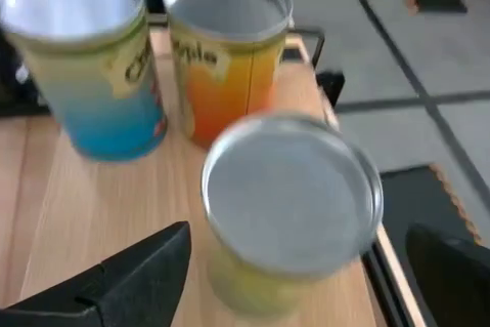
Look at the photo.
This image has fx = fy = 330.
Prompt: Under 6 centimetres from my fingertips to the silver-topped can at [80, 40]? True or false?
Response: false

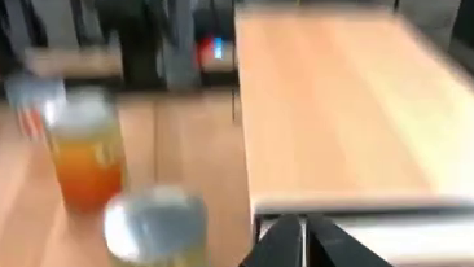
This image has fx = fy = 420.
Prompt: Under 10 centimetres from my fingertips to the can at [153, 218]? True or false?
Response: false

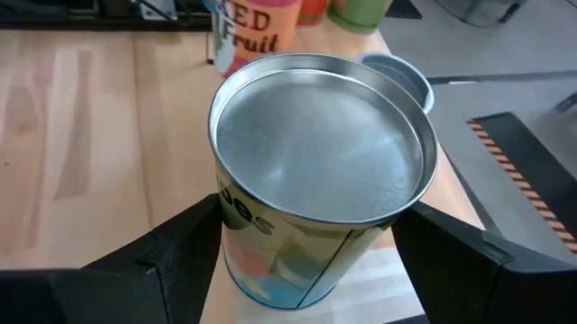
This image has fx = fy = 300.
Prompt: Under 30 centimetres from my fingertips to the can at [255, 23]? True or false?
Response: true

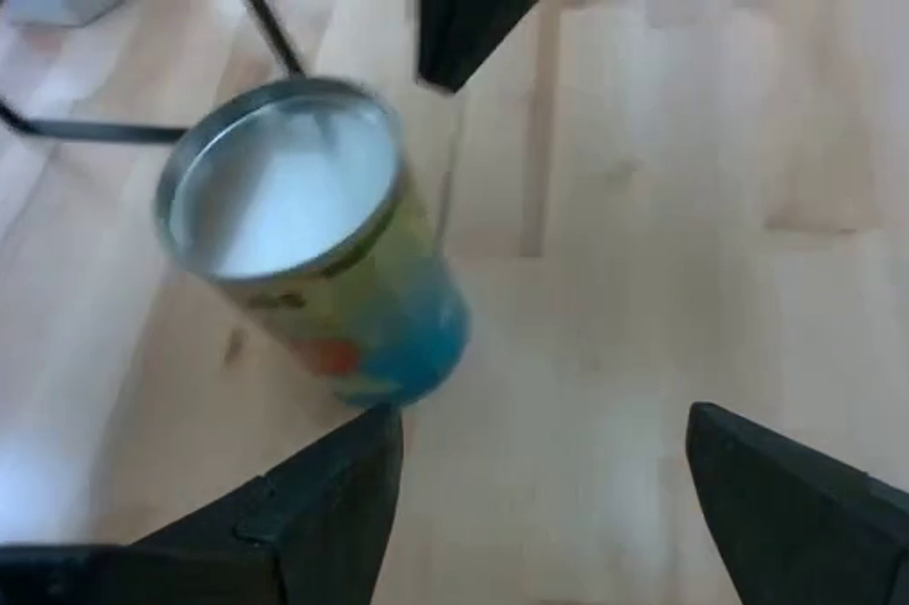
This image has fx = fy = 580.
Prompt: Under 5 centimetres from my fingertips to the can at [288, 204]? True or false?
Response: false

